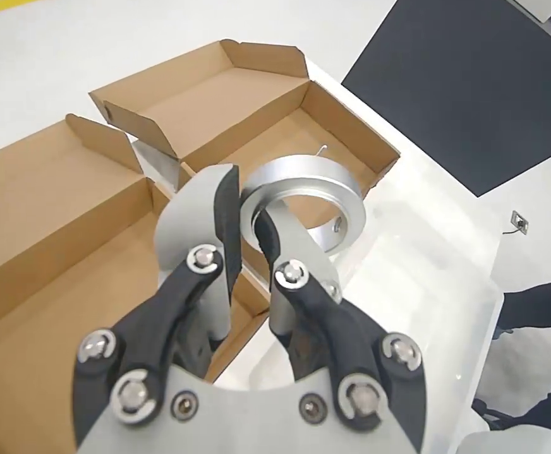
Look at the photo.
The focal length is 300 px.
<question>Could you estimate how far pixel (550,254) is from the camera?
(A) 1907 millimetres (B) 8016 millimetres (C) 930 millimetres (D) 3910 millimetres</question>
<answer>A</answer>
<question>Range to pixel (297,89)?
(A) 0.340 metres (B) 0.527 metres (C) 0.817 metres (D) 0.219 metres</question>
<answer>B</answer>
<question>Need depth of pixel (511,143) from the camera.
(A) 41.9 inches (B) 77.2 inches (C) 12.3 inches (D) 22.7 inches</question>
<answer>A</answer>
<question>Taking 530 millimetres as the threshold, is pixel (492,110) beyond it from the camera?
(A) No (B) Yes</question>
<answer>B</answer>
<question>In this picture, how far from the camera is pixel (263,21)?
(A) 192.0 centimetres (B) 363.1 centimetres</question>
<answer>A</answer>
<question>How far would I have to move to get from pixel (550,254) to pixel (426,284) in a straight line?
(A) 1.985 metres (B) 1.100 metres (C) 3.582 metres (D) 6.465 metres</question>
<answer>A</answer>
